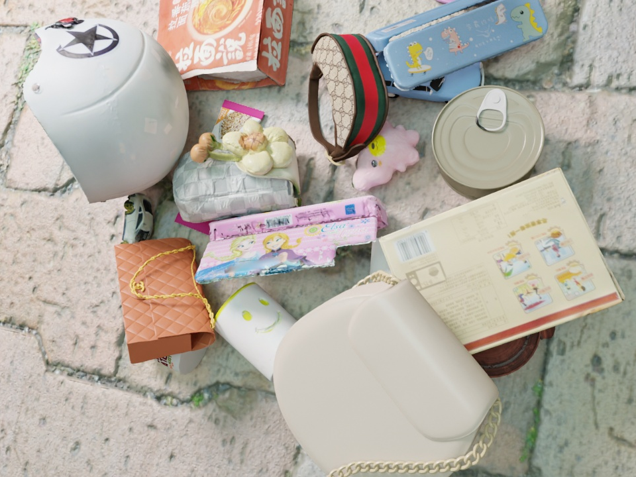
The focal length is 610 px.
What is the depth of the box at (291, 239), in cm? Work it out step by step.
Opposite edges: (202, 255), (386, 224)
Real size ≈ 23.5 cm
Size in the image = √((386 − 202)² + (255 − 224)²) = 187 px
Distance = focal length × real size / size in the image = 610 × 23.5 / 187 = 76.7 cm
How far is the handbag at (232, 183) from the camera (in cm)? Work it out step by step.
Opposite edges: (172, 191), (298, 171)
Real size ≈ 16.9 cm
Size in the image = √((298 − 172)² + (191 − 171)²) = 128 px
Distance = focal length × real size / size in the image = 610 × 16.9 / 128 = 80.5 cm
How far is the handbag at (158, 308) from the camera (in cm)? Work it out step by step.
Opposite edges: (156, 239), (174, 354)
Real size ≈ 15.5 cm
Size in the image = √((174 − 156)² + (354 − 239)²) = 116 px
Distance = focal length × real size / size in the image = 610 × 15.5 / 116 = 81.5 cm
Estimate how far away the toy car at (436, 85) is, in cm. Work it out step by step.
Opposite edges: (381, 71), (484, 82)
Real size ≈ 13.6 cm
Size in the image = √((484 − 381)² + (82 − 71)²) = 104 px
Distance = focal length × real size / size in the image = 610 × 13.6 / 104 = 79.8 cm
